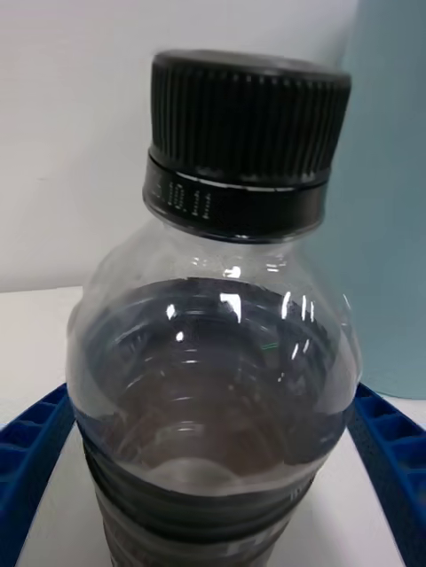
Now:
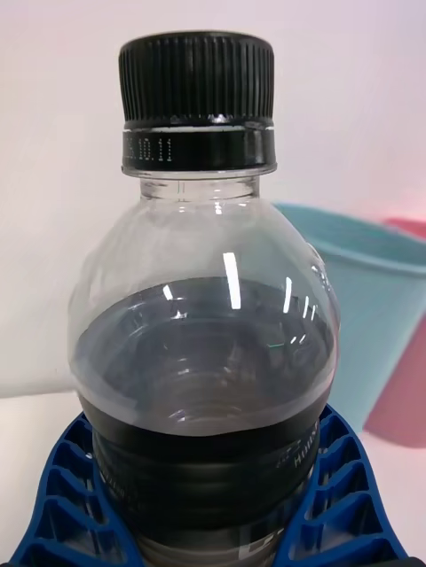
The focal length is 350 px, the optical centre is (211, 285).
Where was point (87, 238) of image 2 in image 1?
[116, 46]
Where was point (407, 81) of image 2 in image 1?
out of view
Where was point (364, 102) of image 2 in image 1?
out of view
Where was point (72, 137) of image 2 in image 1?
out of view
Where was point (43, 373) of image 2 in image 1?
[88, 252]
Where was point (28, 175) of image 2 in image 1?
out of view
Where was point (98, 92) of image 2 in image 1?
out of view
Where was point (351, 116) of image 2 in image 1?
out of view
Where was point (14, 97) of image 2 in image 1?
out of view
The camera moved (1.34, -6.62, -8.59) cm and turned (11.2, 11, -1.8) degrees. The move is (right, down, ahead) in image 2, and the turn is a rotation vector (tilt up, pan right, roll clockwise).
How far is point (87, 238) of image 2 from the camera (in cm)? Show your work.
Same point in image 1: (116, 46)
Lens distortion: small
With the camera's turn undone = (116, 46) rotated by (-11.2, -11, 1.8) degrees = (60, 120)
Shift in y = 120 - 238 = -118 px
Pixels from centre = 120 - 285 = -165 px
Depth = (focal length · move down - pixels from centre · move ahead) / shift = (350 · (-6.62) - (-165) · (-8.59)) / (-118) = (-2317 - 1417.35) / (-118) = -3734.35 / (-118) = 31.6 cm
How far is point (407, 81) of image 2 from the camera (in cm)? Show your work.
Same point in image 1: out of view, so can't triangulate
Depth by eye ≈ 35.0 cm
